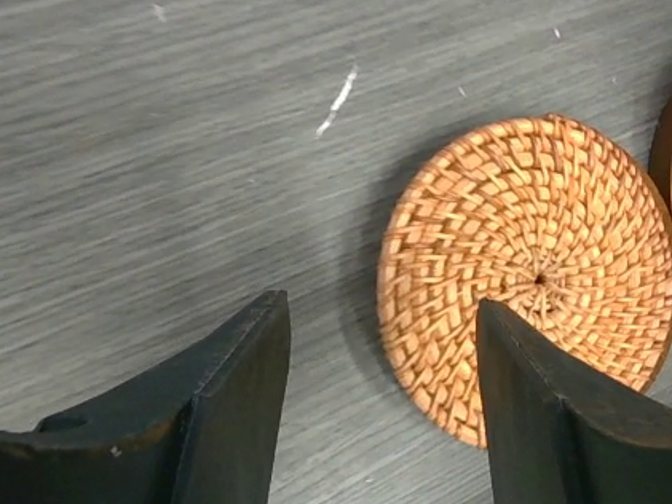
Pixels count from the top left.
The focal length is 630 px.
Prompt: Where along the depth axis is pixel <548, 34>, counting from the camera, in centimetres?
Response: The camera is 20.7 centimetres from pixel <548, 34>.

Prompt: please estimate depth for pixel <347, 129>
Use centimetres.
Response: I'd say 19.2 centimetres.

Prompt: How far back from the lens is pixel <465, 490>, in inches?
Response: That's 8.2 inches.

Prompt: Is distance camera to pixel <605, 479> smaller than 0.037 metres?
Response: no

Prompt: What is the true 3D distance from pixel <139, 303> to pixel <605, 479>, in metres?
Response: ~0.145 metres

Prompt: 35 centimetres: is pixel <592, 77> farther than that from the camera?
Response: no

